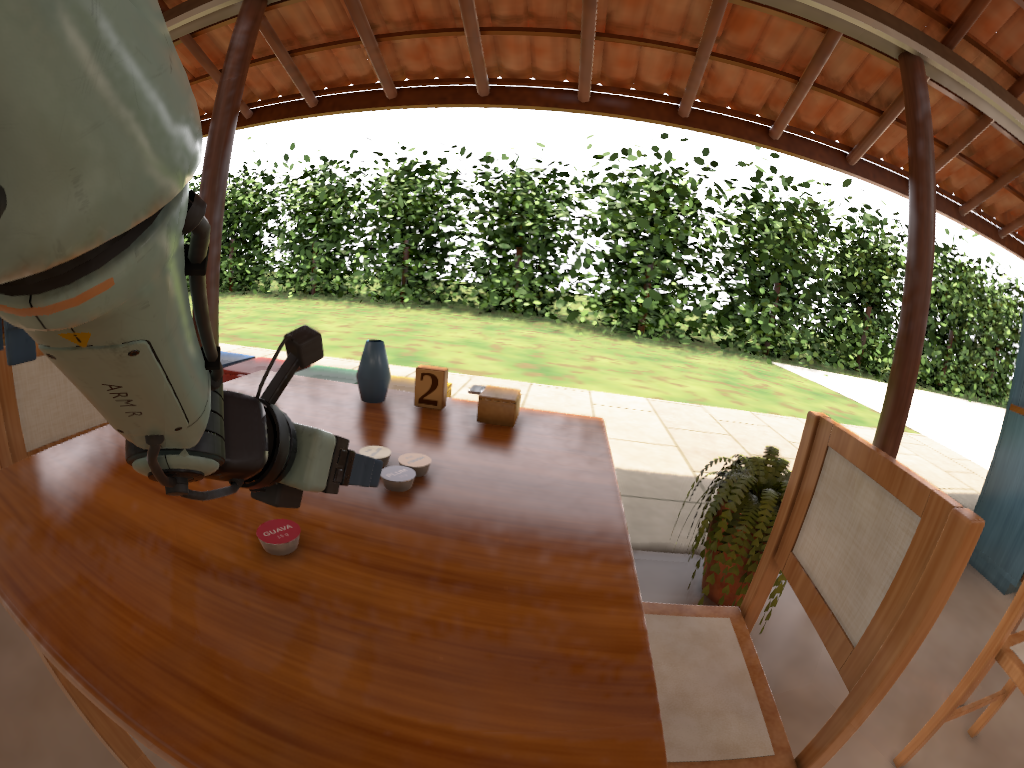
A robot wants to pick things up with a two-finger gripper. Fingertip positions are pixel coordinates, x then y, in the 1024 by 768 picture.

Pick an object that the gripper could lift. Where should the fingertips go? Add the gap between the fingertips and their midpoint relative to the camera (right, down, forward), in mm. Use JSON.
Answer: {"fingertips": [[248, 545], [311, 539]], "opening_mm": 65, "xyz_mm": [-225, 154, 370]}

